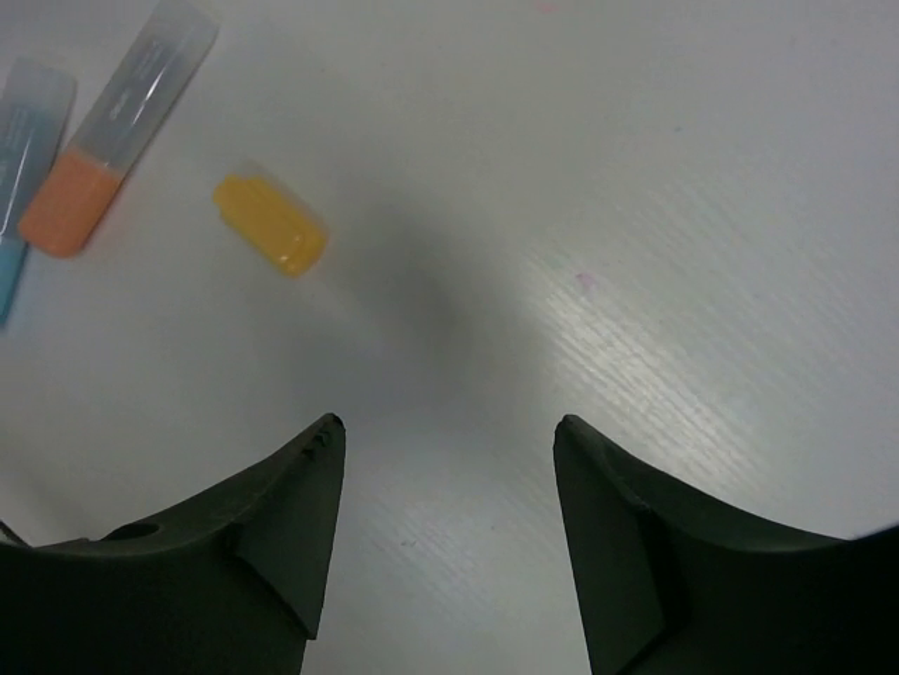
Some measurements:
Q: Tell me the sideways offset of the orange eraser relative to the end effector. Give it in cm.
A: Left by 7.0 cm.
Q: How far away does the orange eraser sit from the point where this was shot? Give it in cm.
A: 21.7 cm.
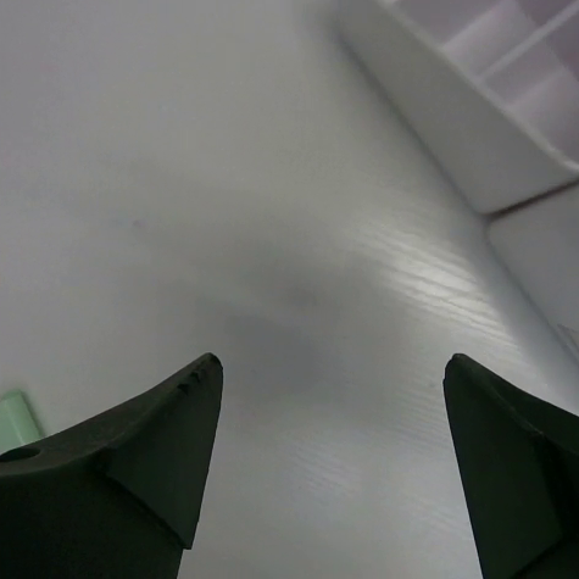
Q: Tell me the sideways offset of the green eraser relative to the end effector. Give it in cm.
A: Left by 19.2 cm.
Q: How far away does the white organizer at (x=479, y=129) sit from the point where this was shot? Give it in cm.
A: 18.6 cm.
